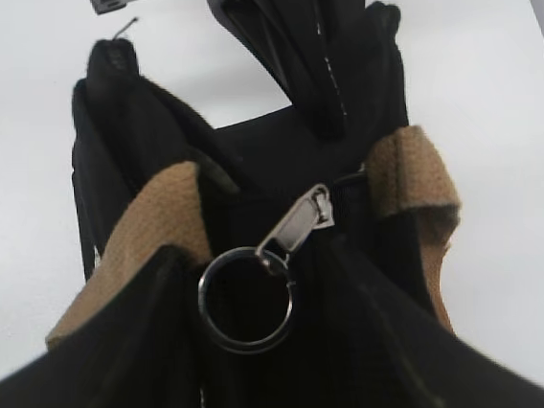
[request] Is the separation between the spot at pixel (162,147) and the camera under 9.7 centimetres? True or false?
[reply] false
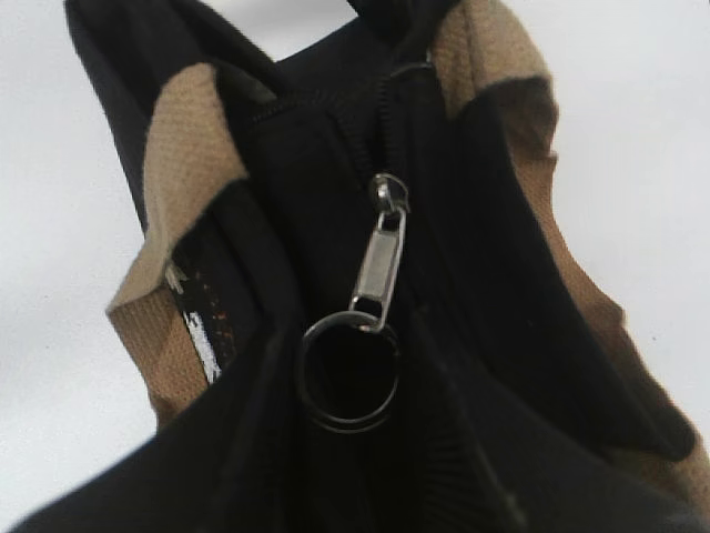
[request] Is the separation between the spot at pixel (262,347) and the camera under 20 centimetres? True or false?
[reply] true
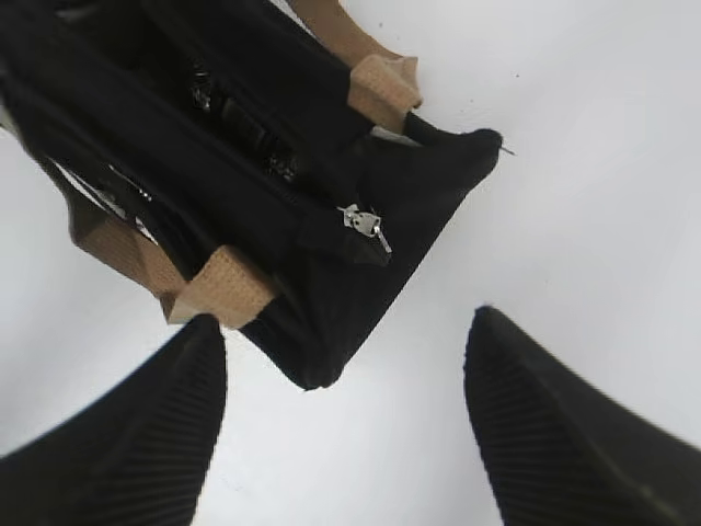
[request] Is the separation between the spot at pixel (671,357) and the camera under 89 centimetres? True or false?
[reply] true
